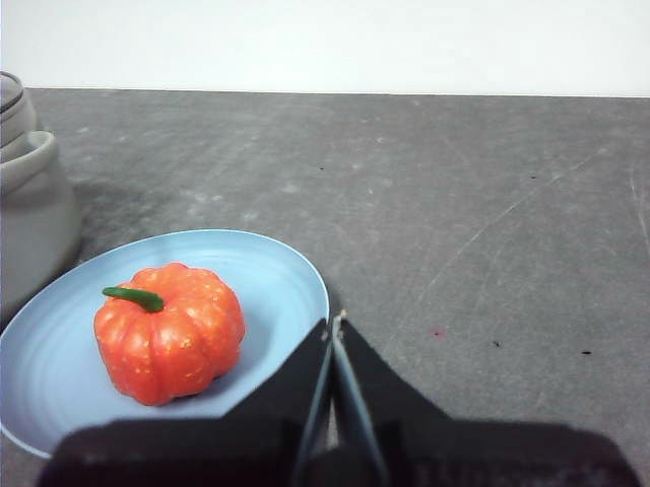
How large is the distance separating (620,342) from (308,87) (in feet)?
1.992

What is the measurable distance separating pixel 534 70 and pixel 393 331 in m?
0.542

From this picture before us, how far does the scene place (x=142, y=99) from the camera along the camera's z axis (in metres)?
0.755

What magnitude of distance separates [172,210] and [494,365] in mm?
324

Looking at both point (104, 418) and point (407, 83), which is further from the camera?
point (407, 83)

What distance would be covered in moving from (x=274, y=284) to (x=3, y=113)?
0.204 metres

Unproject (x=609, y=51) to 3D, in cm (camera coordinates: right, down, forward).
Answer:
(38.2, -26.4, 63.4)

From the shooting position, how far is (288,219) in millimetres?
425

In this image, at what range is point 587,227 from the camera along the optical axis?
39.1cm

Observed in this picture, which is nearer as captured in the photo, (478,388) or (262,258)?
(478,388)

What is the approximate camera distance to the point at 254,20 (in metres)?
0.712

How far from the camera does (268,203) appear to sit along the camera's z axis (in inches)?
17.81

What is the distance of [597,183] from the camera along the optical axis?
45.3 centimetres

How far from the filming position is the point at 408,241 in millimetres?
387

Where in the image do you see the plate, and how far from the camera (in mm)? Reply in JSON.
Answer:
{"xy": [275, 275], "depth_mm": 343}

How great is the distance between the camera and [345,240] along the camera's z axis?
0.392 meters

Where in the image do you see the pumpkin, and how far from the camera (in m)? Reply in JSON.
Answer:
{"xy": [170, 331], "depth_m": 0.236}

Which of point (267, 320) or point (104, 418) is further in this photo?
point (267, 320)

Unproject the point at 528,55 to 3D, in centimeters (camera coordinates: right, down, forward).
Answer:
(28.0, -26.8, 66.0)
